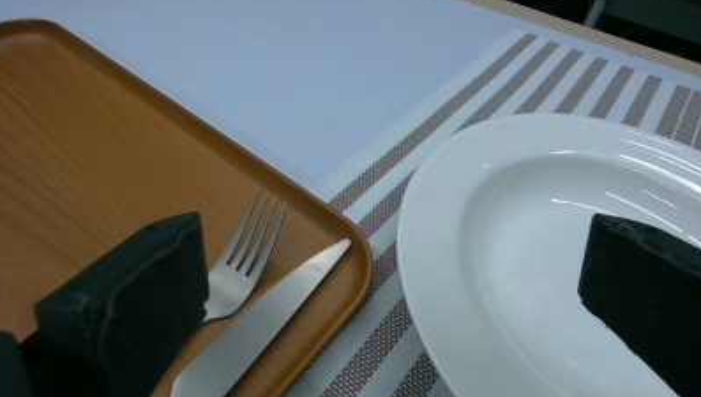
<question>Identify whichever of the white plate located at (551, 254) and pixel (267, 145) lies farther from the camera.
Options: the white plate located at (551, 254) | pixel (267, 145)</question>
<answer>pixel (267, 145)</answer>
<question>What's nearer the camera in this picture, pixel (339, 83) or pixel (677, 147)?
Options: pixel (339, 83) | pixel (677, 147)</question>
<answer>pixel (677, 147)</answer>
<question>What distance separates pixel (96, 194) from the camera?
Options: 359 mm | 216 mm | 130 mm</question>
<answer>216 mm</answer>
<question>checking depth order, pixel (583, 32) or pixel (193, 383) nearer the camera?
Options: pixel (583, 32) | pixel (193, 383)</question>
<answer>pixel (193, 383)</answer>
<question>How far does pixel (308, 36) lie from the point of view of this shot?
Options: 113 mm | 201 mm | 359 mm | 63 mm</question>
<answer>359 mm</answer>
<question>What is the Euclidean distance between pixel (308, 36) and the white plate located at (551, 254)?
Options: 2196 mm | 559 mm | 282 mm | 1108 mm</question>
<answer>282 mm</answer>
